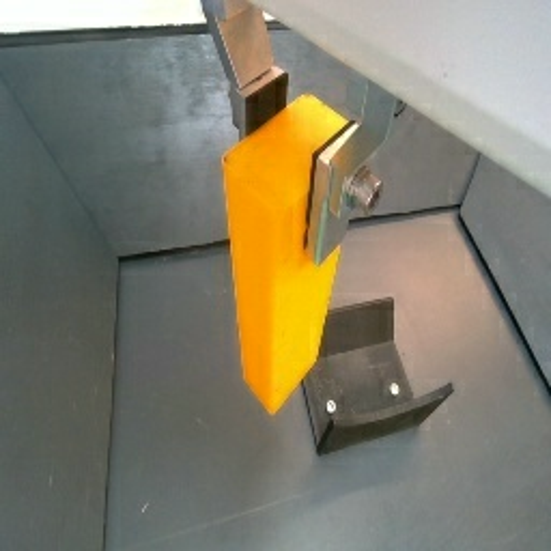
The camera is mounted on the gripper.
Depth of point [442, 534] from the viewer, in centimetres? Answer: Point [442, 534] sits about 32.3cm away.
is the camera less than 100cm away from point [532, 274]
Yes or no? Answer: Yes.
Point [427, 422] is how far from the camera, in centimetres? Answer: Depth: 37.1cm.
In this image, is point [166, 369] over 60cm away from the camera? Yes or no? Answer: No.
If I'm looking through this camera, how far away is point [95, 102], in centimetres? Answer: Looks like 40.8cm.
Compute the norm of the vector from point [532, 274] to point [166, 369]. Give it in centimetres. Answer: They're about 45.3cm apart.
